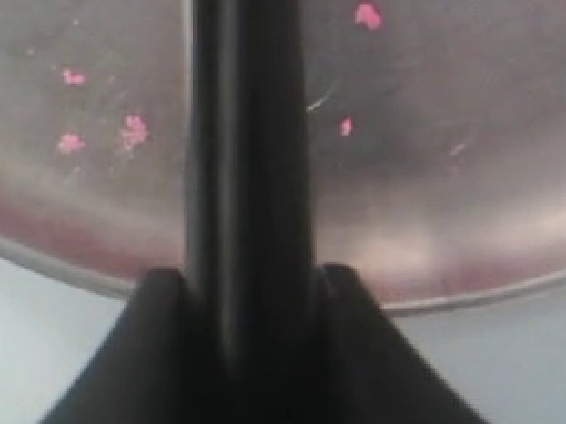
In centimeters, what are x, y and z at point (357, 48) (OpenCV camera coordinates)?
(1.3, -2.9, 15.6)

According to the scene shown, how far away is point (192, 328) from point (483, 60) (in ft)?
0.259

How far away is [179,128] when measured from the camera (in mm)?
158

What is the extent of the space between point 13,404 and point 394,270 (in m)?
0.083

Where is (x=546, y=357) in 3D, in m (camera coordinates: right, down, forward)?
(0.048, 0.026, 0.170)

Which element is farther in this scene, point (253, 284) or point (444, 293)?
point (444, 293)

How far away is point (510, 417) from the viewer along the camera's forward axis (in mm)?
172

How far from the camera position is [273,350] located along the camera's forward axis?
0.101 meters

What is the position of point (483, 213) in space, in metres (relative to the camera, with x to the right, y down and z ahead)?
(0.035, 0.000, 0.159)

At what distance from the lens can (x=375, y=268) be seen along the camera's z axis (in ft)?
0.522

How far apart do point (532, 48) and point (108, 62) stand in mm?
74

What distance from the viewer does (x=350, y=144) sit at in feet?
0.521

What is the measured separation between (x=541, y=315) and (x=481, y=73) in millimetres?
46

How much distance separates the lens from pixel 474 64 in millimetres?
156

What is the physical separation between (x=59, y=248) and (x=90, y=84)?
30 millimetres

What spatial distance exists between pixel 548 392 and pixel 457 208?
40mm

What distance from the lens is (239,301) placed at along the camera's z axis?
10.9cm

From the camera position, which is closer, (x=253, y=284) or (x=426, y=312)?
(x=253, y=284)

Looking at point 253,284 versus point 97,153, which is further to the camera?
point 97,153

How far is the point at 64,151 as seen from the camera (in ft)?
0.524

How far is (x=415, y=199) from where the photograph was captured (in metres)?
0.159
